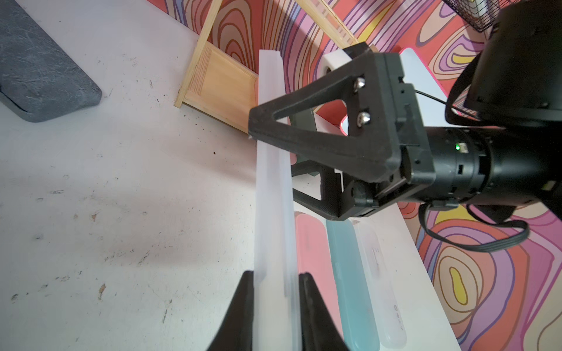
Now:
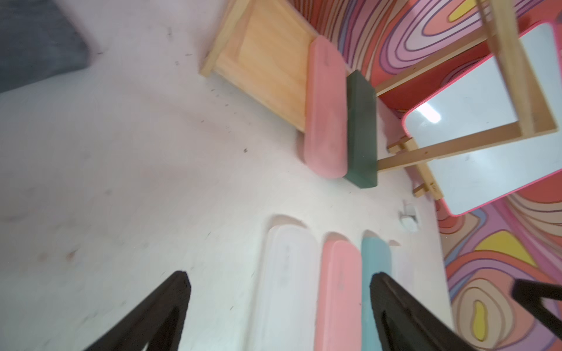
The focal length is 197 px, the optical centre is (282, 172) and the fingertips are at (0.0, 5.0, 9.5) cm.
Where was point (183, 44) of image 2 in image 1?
[161, 89]
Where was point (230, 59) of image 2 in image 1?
[195, 93]
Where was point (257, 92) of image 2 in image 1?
[217, 112]
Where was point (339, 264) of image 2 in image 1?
[304, 231]
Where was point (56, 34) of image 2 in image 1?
[82, 84]
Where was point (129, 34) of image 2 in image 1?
[124, 85]
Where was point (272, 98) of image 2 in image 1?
[229, 116]
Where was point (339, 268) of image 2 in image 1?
[305, 234]
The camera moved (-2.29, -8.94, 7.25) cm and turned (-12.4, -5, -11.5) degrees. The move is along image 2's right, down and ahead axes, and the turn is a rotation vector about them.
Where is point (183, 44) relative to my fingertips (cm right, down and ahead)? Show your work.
Match in image 1: (161, 89)
Lens distortion: small
With the camera's turn undone = (161, 89) rotated by (12.4, 5, 11.5) degrees = (194, 15)
Parallax in y = 15 − 44 = -29 px
Pixels from centre = 15 − 172 = -157 px
Depth = (focal length × move down − pixels from centre × move ahead) / parallax = (197 × (-8.94) − (-157) × 7.25) / (-29) = (-1761.18 − (-1138.25)) / (-29) = -622.93 / (-29) = 21.5 cm
Right of the camera ≈ -10.8 cm
Down from the camera ≈ -13.2 cm
Offset = (right, down, depth) − fingertips = (-10.8, -13.2, 21.5) − (0.0, 5.0, 9.5) = (-10.8, -18.2, 12.0) cm
Would closing now pinch that exact spot? no
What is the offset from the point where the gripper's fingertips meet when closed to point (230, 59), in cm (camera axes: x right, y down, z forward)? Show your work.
Match in image 1: (195, 93)
Lens distortion: small
With the camera's turn undone = (195, 93) rotated by (12.4, 5, 11.5) degrees = (228, 25)
Parallax in y = 25 − 59 = -34 px
Pixels from centre = 25 − 172 = -147 px
Depth = (focal length × move down − pixels from centre × move ahead) / parallax = (197 × (-8.94) − (-147) × 7.25) / (-34) = (-1761.18 − (-1065.75)) / (-34) = -695.43 / (-34) = 20.5 cm
Right of the camera ≈ -5.5 cm
Down from the camera ≈ -11.1 cm
Offset = (right, down, depth) − fingertips = (-5.5, -11.1, 20.5) − (0.0, 5.0, 9.5) = (-5.5, -16.1, 11.0) cm
Would closing now pinch that exact spot? no
